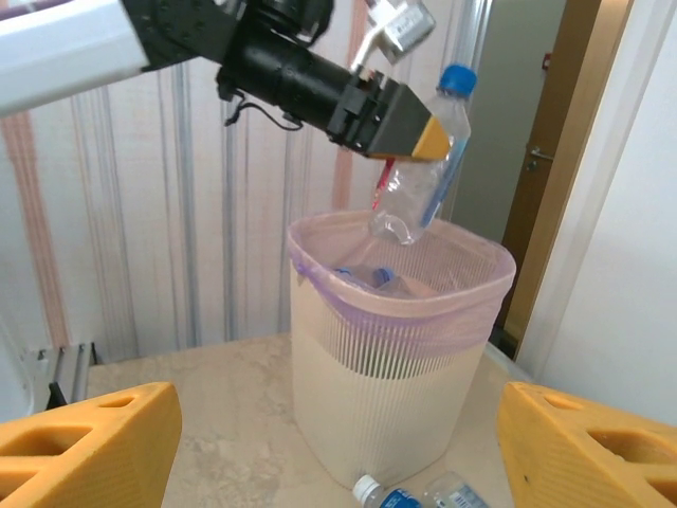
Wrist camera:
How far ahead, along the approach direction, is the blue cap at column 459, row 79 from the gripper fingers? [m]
0.323 m
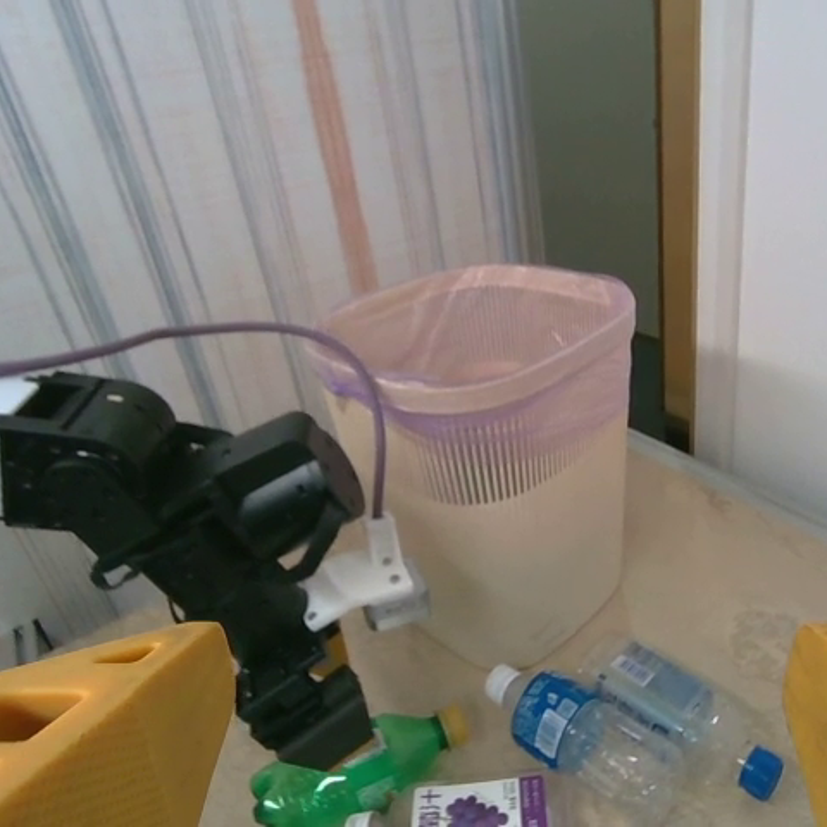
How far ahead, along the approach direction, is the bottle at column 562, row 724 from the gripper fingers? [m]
0.269 m
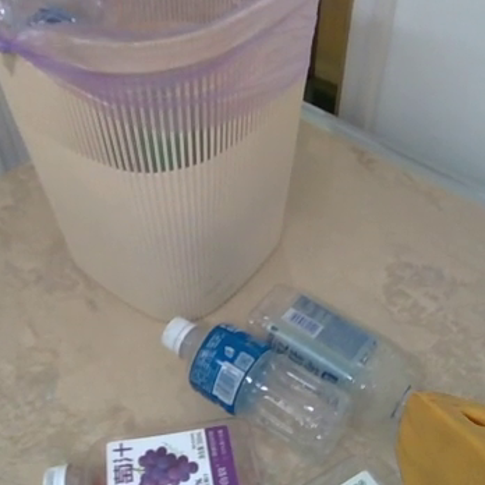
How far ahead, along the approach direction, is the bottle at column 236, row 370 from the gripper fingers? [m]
0.262 m
